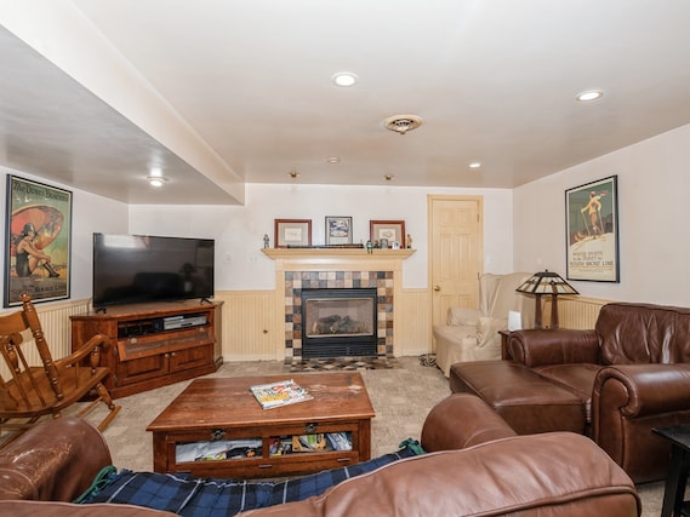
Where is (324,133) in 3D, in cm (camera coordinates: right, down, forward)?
(-15, -97, 280)

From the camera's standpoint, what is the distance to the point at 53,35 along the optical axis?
1.38 metres

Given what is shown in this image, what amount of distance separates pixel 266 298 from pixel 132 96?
120 inches

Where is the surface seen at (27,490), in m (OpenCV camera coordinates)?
(-0.85, 0.62, 0.99)

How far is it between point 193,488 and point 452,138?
2.80 m

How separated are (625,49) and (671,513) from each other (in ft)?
7.08

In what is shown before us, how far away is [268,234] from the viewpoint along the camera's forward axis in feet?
15.3

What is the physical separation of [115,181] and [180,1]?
7.86 ft

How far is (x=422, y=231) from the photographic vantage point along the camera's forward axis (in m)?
4.78

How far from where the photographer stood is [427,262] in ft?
15.7

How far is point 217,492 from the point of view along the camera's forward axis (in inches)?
50.7

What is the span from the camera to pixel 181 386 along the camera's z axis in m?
3.67

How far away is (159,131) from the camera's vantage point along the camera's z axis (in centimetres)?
220

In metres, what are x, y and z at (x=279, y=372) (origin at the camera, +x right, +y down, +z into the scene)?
(-0.73, 1.29, 4.09)

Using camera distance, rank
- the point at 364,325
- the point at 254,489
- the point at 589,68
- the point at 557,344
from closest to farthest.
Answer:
the point at 254,489, the point at 589,68, the point at 557,344, the point at 364,325

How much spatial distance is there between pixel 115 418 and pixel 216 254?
2.15m

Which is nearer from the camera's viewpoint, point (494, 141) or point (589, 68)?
point (589, 68)

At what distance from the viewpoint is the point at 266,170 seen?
12.8ft

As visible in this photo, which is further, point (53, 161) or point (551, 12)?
point (53, 161)

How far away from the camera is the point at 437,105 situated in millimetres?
2296

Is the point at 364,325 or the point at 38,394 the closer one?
the point at 38,394

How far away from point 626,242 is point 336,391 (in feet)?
9.38

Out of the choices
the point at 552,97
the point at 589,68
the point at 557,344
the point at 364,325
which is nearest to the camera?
the point at 589,68
